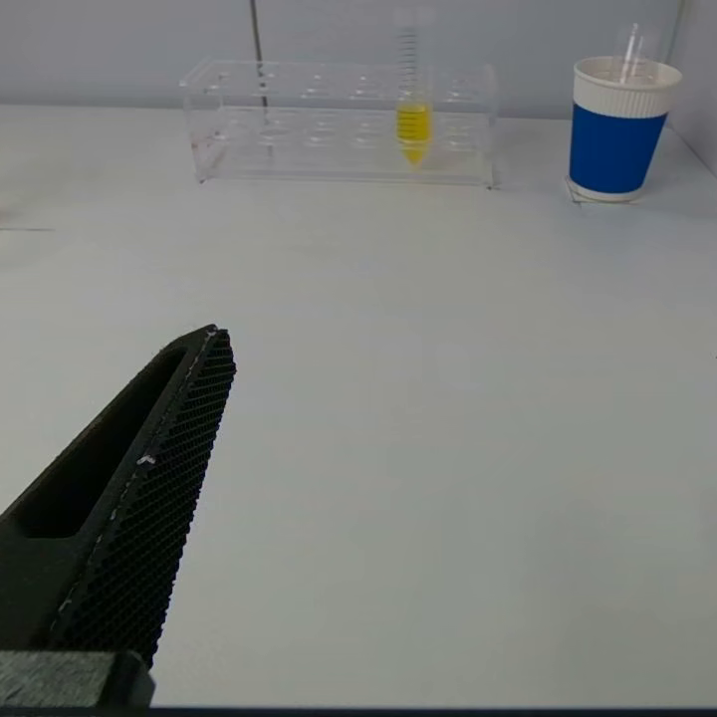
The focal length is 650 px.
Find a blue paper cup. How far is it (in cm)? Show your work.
Location: (618, 111)
Edges: (620, 202), (627, 83)
Size in pixels = sqrt((627 - 620)**2 + (202 - 83)**2) = 119 px
Actual size ~ 8.8 cm
Depth = focal length * actual size / size in pixels = 650 * 8.8 / 119 = 48.1 cm
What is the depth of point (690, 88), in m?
0.60
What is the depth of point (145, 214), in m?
0.47
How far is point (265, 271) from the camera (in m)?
0.41
